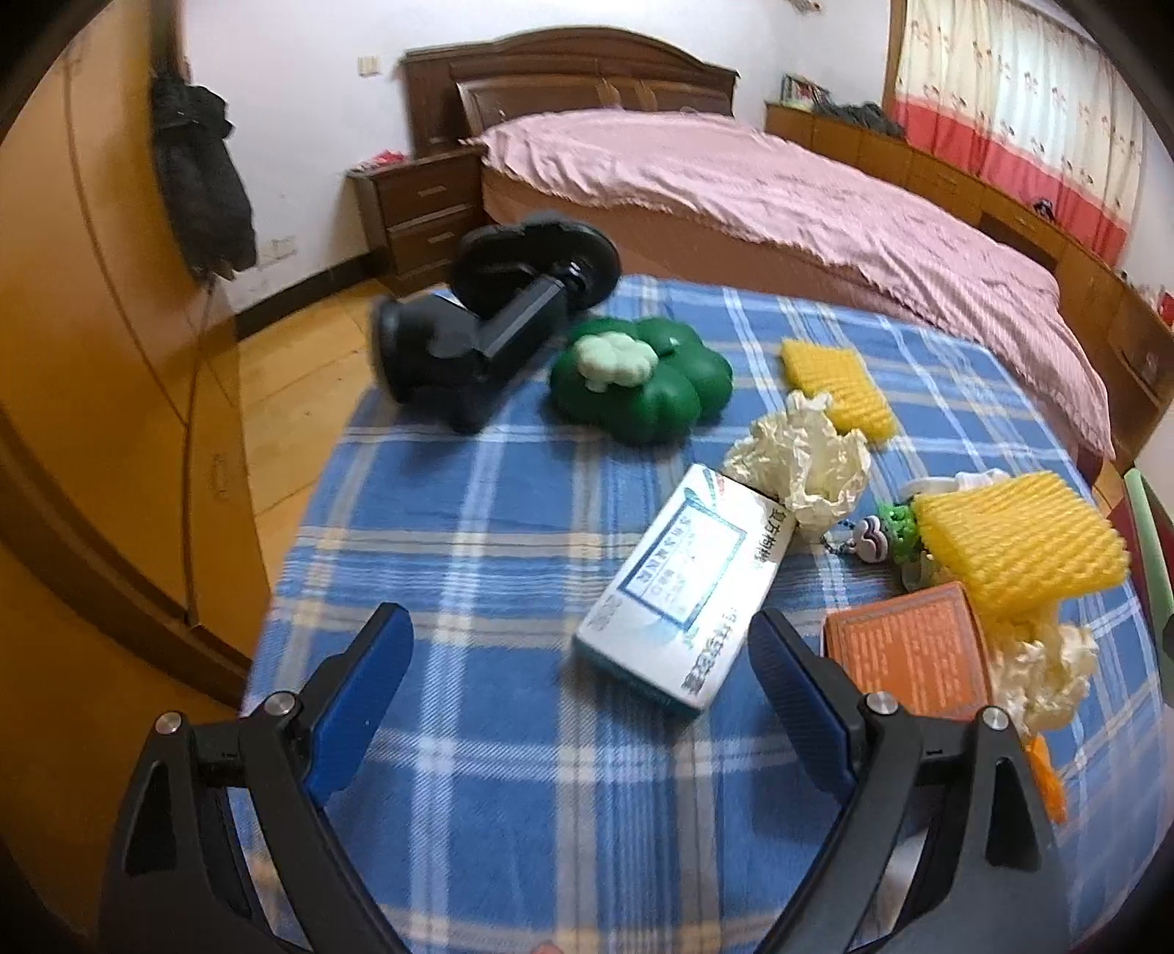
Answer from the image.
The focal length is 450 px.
The physical width of the green clover-shaped cushion comes out to 3.7 inches.
Looking through the camera, the blue plaid cloth is about 4.8 inches away.
The estimated distance from the orange box at [915, 647] to the green clover-shaped cushion at [690, 385] is 6.1 inches.
